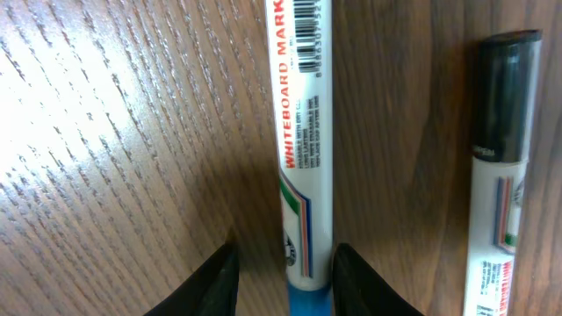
Prompt: How long is the lid @ [507, 57], measured along its longest visible side (millimetres)? Roughly is fine. Reply in plain English.
Response: It measures roughly 40 millimeters.

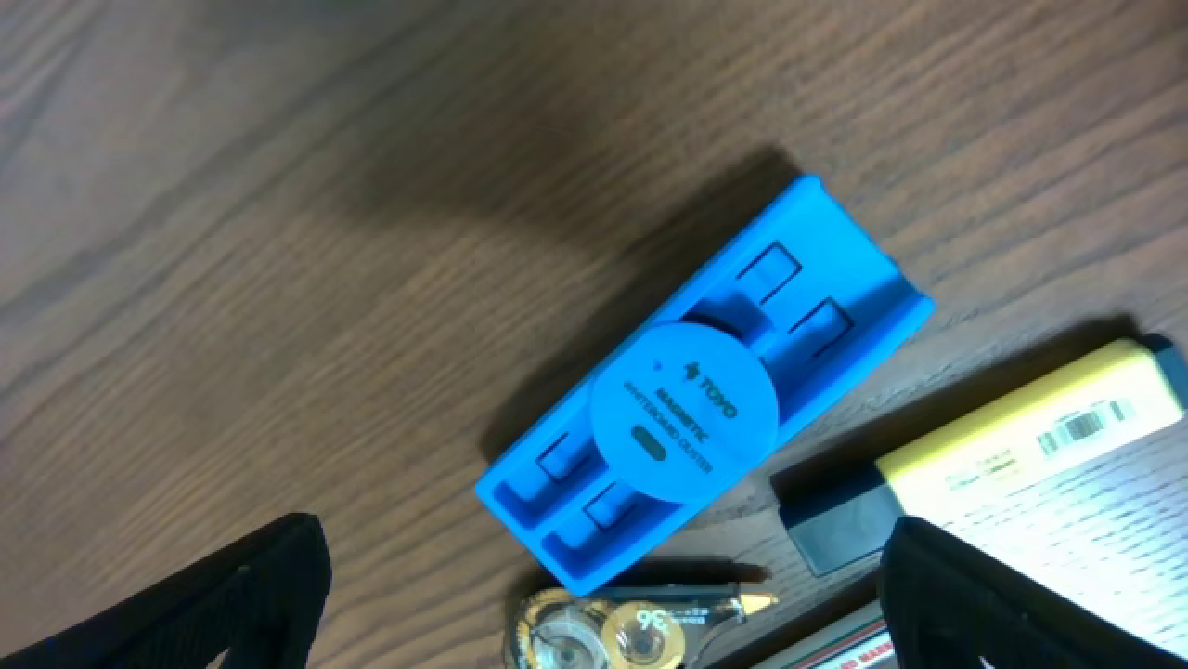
Prompt: How long is the moulded blue plastic holder @ [799, 309], measured along its longest visible side (millimetres)? Roughly is fine. Reply in plain English.
Response: It measures roughly 142 millimeters.

